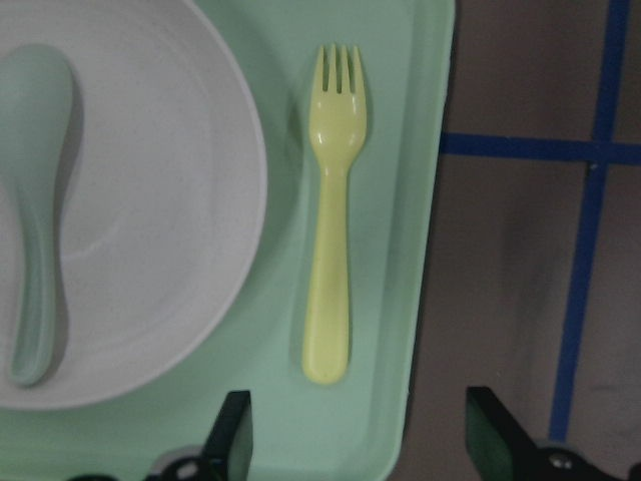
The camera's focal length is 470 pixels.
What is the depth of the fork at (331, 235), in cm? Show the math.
Real span: about 17.4 cm
Endpoints: (324, 384), (341, 47)
Span in pixels = sqrt((341 - 324)^2 + (384 - 47)^2) = 337 px
Depth = focal length * real span / span in pixels = 470 * 17.4 / 337 = 24.3 cm
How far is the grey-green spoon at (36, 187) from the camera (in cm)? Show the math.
Real span: about 17.0 cm
Endpoints: (36, 45), (36, 382)
Span in pixels = 382 - 45 = 337 px
Depth = focal length * real span / span in pixels = 470 * 17.0 / 337 = 23.7 cm
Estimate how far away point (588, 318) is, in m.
0.26
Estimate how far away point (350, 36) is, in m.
0.24
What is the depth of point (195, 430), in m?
0.26
